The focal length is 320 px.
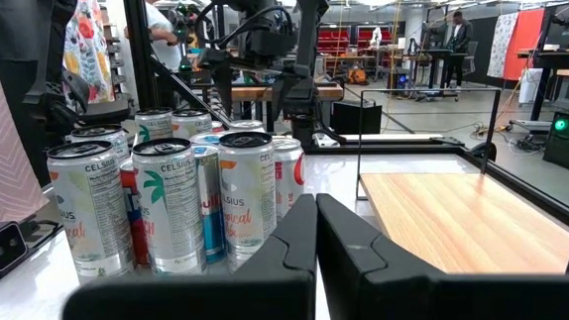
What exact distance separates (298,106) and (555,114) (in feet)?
11.740

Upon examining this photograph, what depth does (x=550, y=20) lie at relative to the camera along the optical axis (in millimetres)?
3249

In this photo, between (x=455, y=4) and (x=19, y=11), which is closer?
(x=19, y=11)

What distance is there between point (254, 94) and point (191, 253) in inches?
63.95

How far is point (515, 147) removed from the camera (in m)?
3.582

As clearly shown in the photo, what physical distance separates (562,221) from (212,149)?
52.5 cm

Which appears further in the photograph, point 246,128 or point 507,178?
point 507,178

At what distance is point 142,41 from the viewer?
693mm

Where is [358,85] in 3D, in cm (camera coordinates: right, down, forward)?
(99.8, -100.6, 434.8)

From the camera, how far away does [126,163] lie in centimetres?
34.2

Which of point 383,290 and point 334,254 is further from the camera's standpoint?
point 334,254

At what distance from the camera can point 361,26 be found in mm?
4279

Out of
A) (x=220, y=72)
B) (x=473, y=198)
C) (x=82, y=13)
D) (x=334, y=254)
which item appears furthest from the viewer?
(x=82, y=13)

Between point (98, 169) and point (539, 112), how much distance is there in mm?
4643

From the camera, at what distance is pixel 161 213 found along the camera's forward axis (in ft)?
0.978

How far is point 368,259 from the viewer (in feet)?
0.211

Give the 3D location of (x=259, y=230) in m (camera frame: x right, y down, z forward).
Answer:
(-0.027, 0.075, 0.342)

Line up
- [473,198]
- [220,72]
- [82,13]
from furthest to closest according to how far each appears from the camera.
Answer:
[82,13] → [220,72] → [473,198]

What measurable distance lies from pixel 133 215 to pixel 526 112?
5118 millimetres

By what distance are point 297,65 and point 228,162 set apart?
290 mm

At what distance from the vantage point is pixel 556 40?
323.2cm

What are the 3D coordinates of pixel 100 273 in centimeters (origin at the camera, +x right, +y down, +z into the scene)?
(-18.4, 11.4, 31.8)

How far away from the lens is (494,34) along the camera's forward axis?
4301mm
